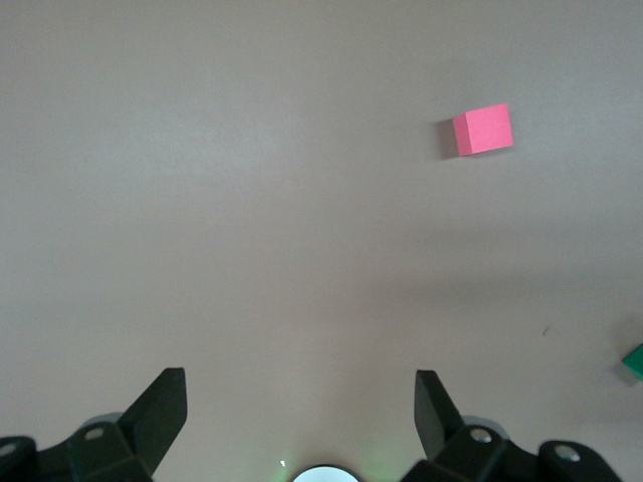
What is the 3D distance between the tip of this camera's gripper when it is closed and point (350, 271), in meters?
0.490

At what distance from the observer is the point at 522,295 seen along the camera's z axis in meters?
0.647

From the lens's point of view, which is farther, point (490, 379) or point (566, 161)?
point (490, 379)

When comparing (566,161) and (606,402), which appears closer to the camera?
(566,161)

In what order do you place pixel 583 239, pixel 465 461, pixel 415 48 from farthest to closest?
1. pixel 583 239
2. pixel 415 48
3. pixel 465 461

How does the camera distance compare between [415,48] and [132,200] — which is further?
[132,200]

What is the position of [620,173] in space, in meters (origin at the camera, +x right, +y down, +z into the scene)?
(0.465, -0.114, 0.607)

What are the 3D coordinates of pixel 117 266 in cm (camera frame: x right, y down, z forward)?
(-35.6, 3.6, 66.3)

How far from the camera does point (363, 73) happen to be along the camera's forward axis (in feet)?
1.959

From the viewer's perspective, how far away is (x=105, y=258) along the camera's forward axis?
0.662 meters

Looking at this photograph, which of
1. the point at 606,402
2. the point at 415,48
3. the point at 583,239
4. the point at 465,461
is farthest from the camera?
the point at 606,402

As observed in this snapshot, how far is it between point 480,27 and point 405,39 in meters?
0.113

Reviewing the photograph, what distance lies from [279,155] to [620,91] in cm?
53.0

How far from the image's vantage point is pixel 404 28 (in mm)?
584

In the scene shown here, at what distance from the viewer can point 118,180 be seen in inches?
25.12

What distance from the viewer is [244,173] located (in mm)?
629

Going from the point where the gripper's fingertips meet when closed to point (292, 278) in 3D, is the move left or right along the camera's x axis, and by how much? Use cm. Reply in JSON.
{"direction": "left", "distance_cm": 4.3}

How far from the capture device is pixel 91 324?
68.3 cm

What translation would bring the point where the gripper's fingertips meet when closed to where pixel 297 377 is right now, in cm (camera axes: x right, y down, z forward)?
(-3.7, 17.0, 52.2)

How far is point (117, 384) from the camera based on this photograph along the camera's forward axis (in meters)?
0.701

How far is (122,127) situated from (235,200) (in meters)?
0.216

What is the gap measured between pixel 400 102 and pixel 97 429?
595 millimetres

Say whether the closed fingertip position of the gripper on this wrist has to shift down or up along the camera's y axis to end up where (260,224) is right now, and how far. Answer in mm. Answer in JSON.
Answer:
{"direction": "up", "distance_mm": 97}

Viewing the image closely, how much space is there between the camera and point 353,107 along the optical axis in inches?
23.87

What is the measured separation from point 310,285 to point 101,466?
567 millimetres

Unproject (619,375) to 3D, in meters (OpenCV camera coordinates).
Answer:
(0.507, 0.224, 0.665)

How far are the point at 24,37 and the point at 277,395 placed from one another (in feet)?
2.335
